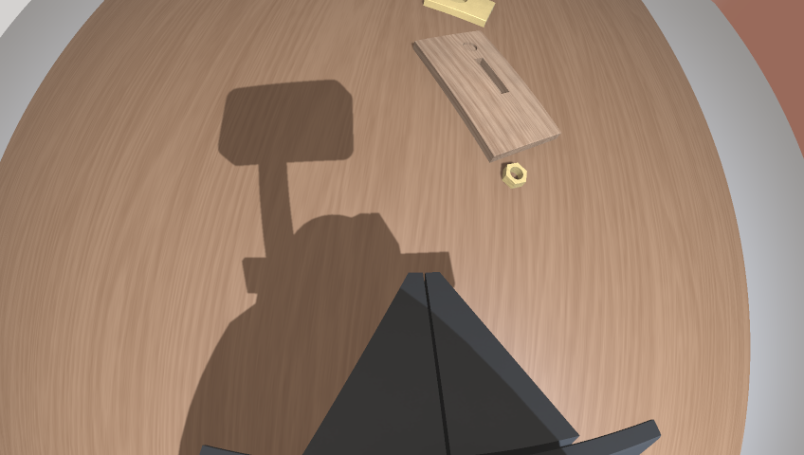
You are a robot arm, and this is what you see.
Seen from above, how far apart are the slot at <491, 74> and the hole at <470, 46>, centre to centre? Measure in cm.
3.8cm.
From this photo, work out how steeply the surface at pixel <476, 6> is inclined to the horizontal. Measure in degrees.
0°.
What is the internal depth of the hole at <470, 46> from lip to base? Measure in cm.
0.3cm.
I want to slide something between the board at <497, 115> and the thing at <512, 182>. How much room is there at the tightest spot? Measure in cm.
0.9cm.
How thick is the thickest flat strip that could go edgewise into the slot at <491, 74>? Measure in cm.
0.9cm.
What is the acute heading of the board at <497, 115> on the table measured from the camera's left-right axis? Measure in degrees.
65°.
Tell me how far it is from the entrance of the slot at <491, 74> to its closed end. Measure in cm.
0.9cm.
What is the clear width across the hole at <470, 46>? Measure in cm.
1.4cm.
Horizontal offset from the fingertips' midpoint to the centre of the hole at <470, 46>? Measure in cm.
23.2cm.
